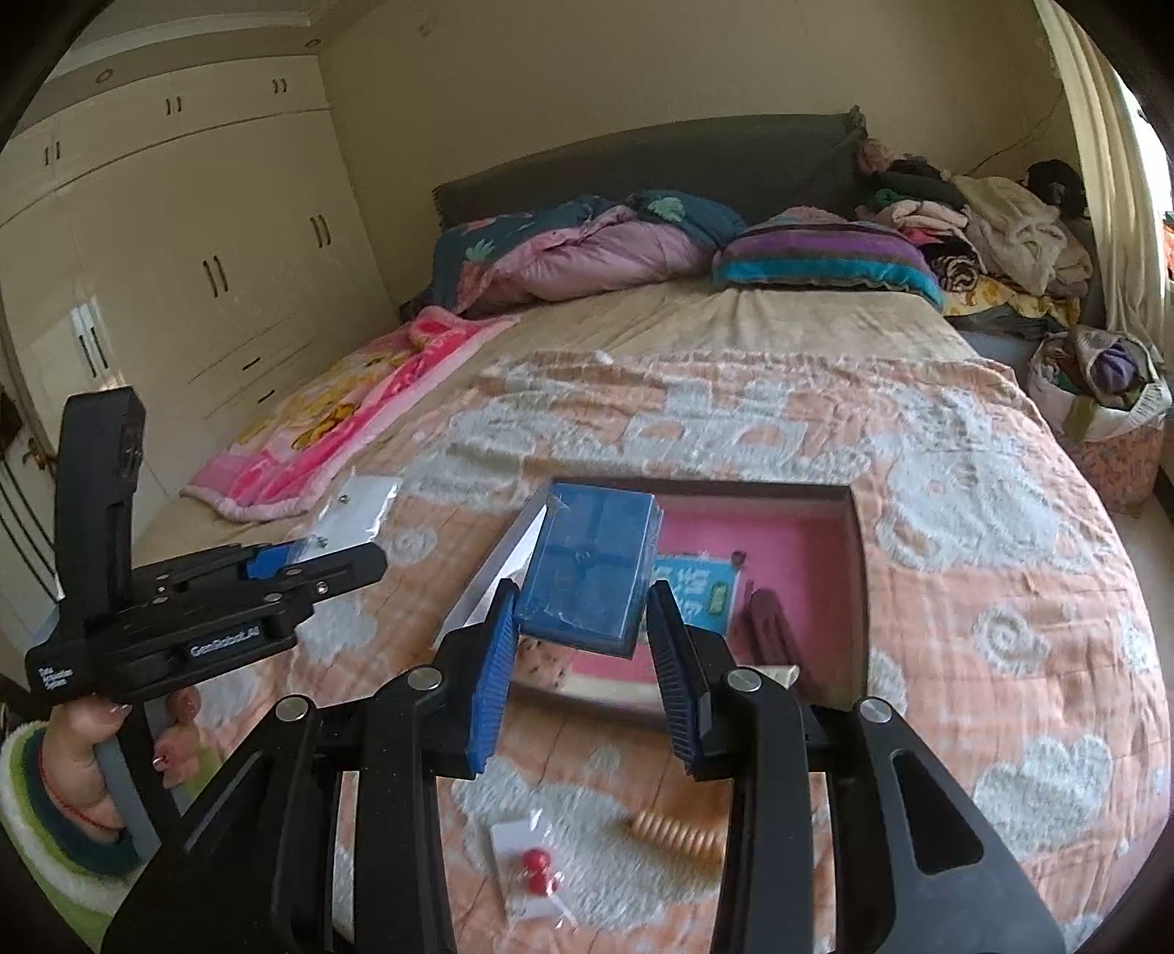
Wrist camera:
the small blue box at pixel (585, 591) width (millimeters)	30
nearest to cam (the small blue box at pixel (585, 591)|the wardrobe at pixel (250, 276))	small blue box
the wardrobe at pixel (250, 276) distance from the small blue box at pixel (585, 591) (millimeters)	2676
